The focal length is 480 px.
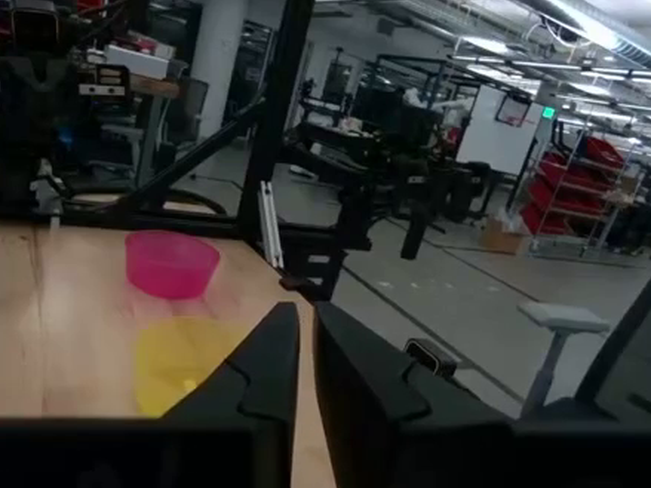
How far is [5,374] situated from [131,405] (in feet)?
0.33

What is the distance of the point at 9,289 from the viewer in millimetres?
458

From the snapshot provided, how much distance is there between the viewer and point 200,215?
83.0cm

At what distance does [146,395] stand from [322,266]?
59.2 cm

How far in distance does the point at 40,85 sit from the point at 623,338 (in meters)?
1.09

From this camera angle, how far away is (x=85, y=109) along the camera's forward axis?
20.17 inches

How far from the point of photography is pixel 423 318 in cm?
326.6

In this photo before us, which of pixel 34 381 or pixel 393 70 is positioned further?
pixel 393 70

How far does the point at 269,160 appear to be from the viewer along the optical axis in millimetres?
820

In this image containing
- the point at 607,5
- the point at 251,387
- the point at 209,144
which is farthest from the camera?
the point at 607,5

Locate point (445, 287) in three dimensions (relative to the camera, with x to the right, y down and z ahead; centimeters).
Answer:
(96.6, 35.2, 406.0)

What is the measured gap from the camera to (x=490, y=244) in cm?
542.8

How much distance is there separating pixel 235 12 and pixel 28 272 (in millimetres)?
4816

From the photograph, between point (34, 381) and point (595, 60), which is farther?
point (595, 60)

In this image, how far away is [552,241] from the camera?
549.7cm

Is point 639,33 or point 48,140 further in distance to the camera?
point 639,33

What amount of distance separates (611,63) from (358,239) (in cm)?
545.8

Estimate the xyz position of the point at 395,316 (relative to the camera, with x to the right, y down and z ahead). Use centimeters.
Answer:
(44.3, 47.3, 319.8)

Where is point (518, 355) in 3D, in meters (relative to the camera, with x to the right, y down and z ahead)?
(1.193, 0.696, 3.146)

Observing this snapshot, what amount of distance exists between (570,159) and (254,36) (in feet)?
11.31

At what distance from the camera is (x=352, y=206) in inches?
37.87

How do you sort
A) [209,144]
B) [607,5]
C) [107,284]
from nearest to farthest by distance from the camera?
[107,284] → [209,144] → [607,5]

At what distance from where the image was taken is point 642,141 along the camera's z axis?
5532mm
